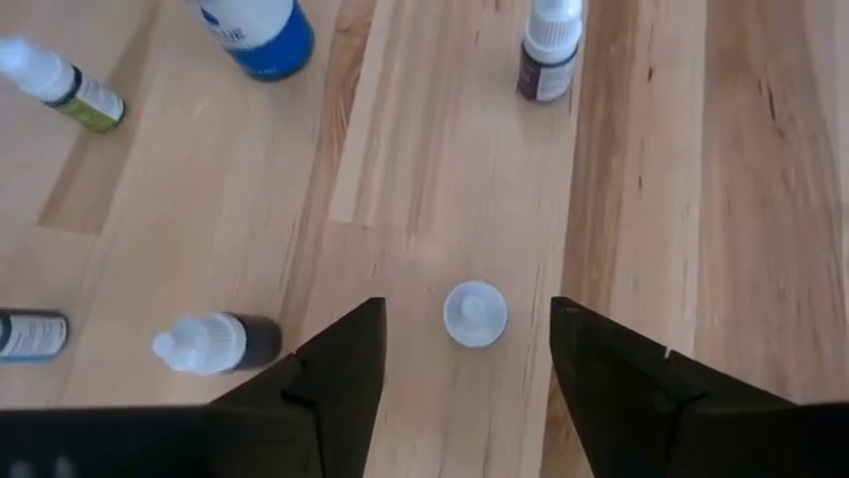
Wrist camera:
Query: 10 cm forward along the gripper axis — would that still leave it short of the blue-labelled bottle at (260,28)? True or false?
Result: False.
Query: What lateral and vertical jog brings the TCP onto the line toward the blue-labelled bottle at (260,28) in centimeters? Tell me briefly.
Result: The offset is 7.1 cm left and 7.3 cm up.
Query: how much the gripper must go left-right, up-down and front-back for touching the tiny white-capped bottle at (48,79) in centimeters? Tell me briefly.
Result: It needs 15.0 cm left, 5.6 cm up and 7.0 cm forward.
